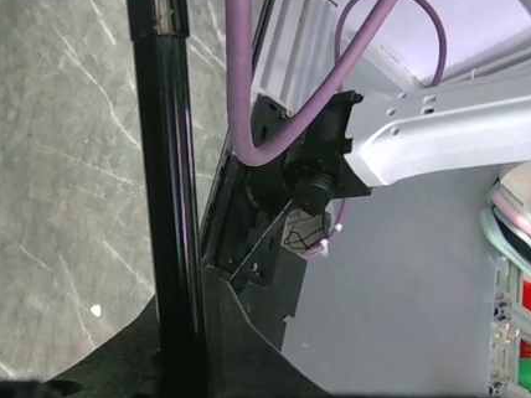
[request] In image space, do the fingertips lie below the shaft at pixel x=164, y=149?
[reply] Yes.
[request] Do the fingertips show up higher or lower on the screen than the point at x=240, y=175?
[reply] In the photo, the fingertips appear lower than the point at x=240, y=175.
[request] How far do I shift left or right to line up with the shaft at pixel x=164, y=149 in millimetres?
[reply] That's 3 mm left.
